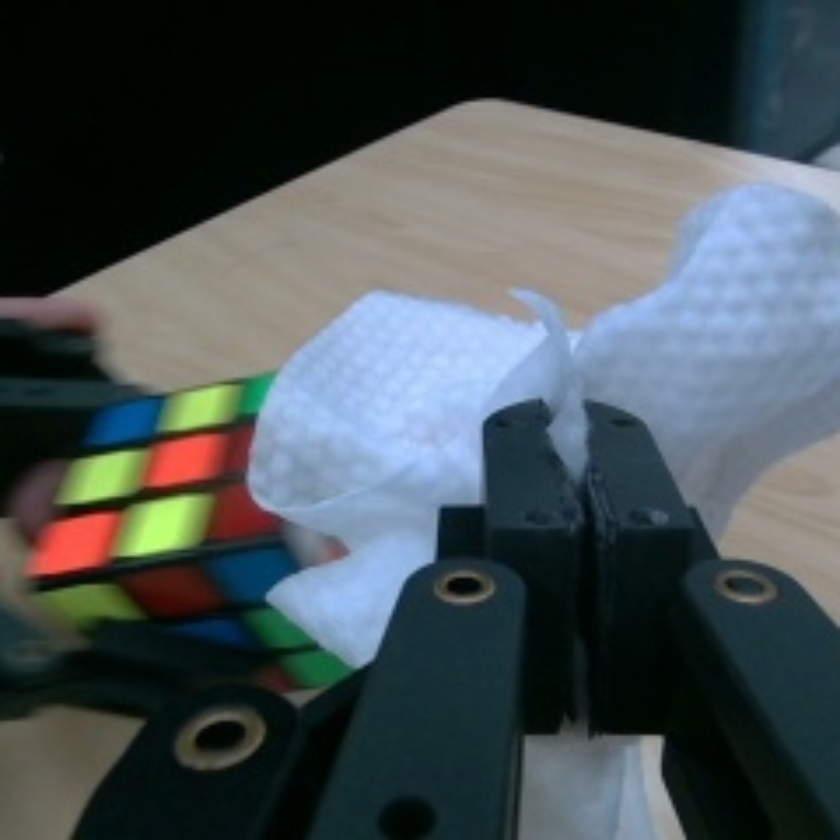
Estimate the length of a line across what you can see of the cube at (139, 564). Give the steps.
Real span ≈ 5.2 cm
Endpoints: (35, 590), (286, 528)
Span in the image = √((286 − 35)² + (590 − 528)²) = 259 px
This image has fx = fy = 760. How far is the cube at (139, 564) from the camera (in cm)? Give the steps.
Distance from the camera = focal length × real span ÷ span in the image = 760 × 5.2 ÷ 259 = 15.3 cm
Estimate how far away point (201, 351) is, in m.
0.387
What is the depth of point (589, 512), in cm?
8.5
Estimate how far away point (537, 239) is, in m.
0.436
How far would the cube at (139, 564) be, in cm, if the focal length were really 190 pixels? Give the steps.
Distance from the camera = focal length × real span ÷ span in the image = 190 × 5.2 ÷ 259 = 3.8 cm
